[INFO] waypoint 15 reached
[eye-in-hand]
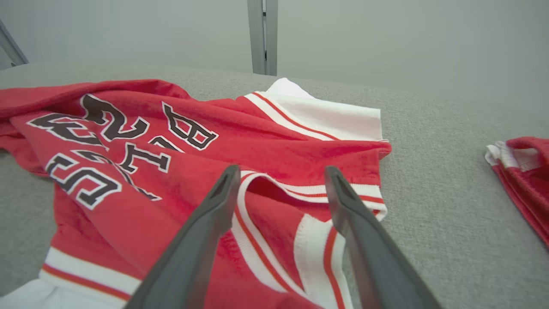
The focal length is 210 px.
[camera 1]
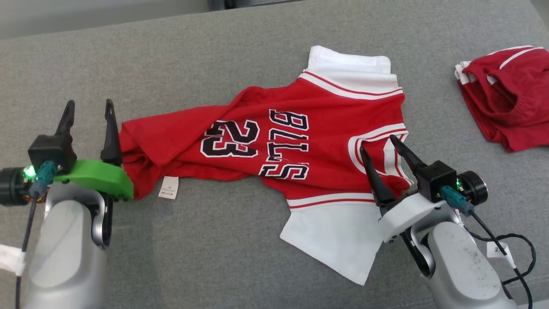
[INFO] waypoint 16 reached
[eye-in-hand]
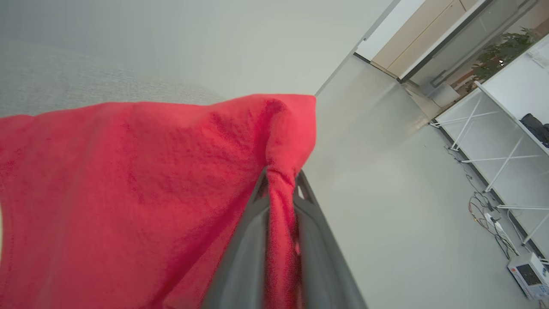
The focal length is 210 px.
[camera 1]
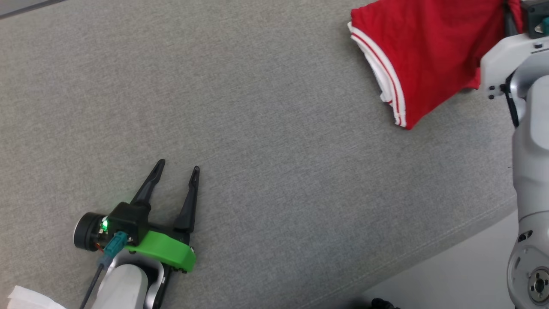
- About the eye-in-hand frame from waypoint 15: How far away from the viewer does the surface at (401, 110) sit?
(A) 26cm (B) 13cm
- (A)
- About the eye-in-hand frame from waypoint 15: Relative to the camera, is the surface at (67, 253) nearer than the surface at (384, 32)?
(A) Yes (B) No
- (A)
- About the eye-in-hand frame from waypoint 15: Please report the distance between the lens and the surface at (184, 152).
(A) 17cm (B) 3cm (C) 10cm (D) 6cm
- (A)
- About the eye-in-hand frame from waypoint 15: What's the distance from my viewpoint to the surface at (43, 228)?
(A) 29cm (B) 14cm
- (B)
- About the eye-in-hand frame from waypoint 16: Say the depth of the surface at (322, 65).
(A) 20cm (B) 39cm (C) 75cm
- (C)
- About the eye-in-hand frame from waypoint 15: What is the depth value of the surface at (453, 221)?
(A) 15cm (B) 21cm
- (A)
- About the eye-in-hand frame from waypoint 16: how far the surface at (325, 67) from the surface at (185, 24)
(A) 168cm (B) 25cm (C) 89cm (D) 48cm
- (D)
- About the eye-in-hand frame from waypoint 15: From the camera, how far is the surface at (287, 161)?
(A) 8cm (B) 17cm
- (B)
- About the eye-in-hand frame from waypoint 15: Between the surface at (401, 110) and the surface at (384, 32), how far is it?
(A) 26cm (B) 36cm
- (B)
